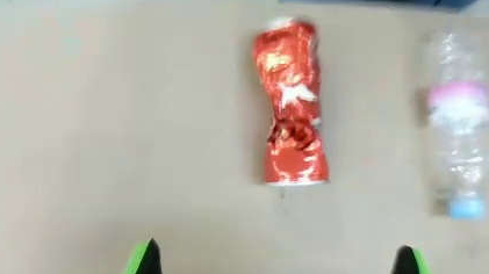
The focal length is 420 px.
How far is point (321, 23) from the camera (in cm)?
36.3
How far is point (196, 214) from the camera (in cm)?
33.1
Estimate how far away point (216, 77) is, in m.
0.35
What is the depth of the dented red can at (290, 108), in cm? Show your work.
Physical span ≈ 12.6 cm
Edges: (282, 19), (297, 183)
Span in pixels = √((297 - 282)² + (183 - 19)²) = 165 px
Depth = focal length × physical span / span in pixels = 420 × 12.6 / 165 = 32.1 cm
